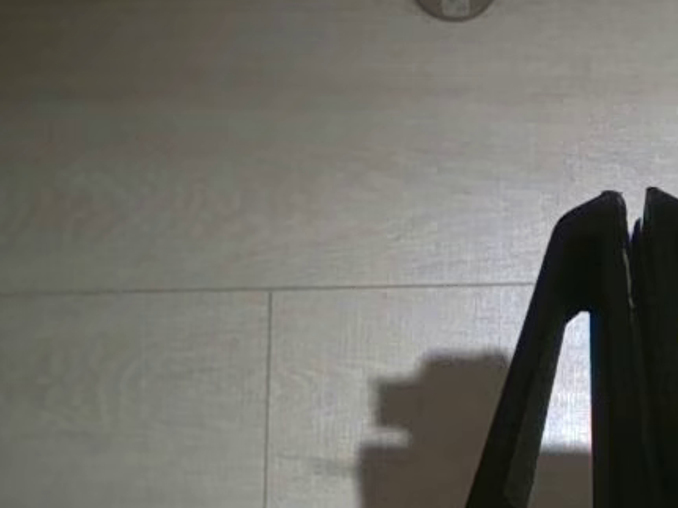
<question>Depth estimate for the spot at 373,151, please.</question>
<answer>67.1 centimeters.</answer>
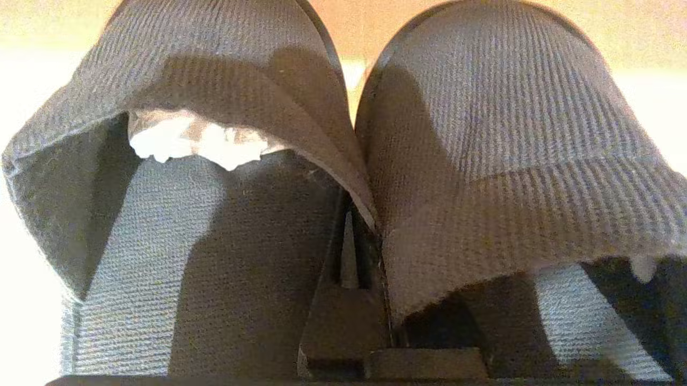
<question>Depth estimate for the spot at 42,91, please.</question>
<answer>23.5 centimeters.</answer>
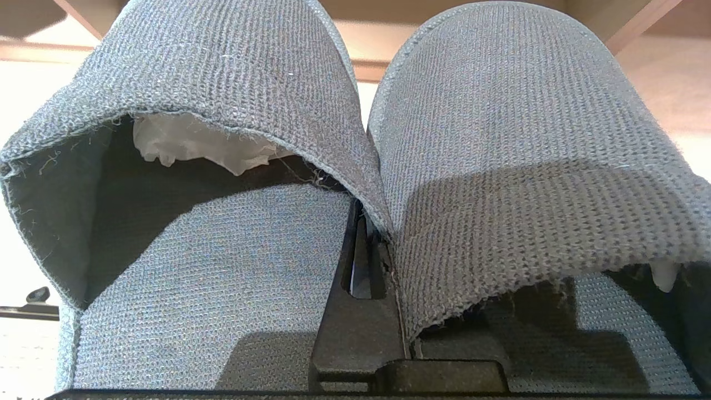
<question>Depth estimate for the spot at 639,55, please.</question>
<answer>68.9 centimeters.</answer>
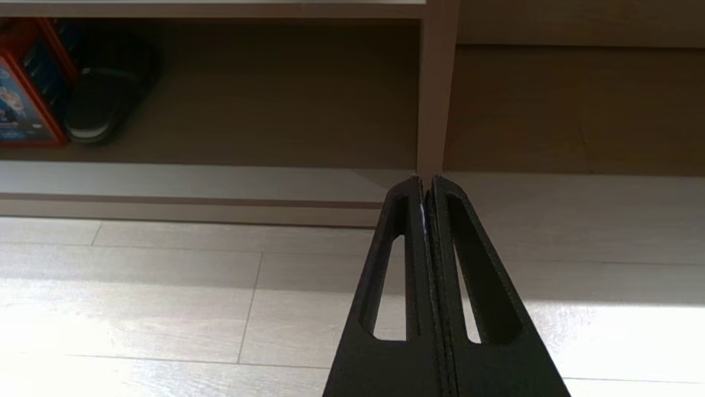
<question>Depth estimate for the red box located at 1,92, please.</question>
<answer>86.9 centimeters.</answer>
